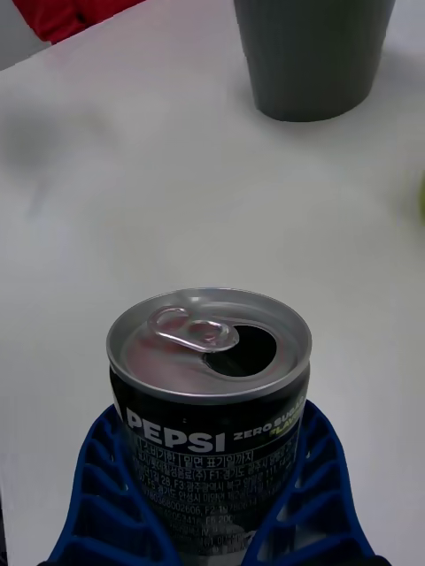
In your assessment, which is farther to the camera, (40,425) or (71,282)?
(71,282)

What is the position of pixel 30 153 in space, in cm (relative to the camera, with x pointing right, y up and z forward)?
(-27.5, 20.5, 53.3)

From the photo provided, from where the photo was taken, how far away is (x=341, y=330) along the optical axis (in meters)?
0.281

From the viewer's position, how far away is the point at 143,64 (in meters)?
0.616

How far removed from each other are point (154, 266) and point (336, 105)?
29.3 centimetres

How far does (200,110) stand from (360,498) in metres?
0.491

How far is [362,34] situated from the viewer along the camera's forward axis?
355mm

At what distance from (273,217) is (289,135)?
13.6 cm

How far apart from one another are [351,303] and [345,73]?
0.892ft

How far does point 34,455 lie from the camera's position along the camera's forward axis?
0.903 ft

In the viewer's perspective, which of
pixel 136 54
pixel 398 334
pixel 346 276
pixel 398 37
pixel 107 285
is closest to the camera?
pixel 398 334

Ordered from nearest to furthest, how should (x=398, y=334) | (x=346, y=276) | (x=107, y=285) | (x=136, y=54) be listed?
1. (x=398, y=334)
2. (x=346, y=276)
3. (x=107, y=285)
4. (x=136, y=54)

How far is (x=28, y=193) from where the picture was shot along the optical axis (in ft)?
1.566

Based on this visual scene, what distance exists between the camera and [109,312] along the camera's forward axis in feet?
1.108

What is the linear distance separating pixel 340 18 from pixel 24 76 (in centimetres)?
63.6

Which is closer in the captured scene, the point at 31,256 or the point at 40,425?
the point at 40,425

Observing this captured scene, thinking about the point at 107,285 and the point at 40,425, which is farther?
the point at 107,285

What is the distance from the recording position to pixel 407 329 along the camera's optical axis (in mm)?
271

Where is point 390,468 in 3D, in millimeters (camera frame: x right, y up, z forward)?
(118, -118, 223)

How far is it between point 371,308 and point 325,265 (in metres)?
0.056

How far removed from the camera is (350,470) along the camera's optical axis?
0.226m

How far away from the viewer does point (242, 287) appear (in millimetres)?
321

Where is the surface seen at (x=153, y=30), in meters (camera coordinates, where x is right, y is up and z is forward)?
(-0.109, 0.506, 0.681)
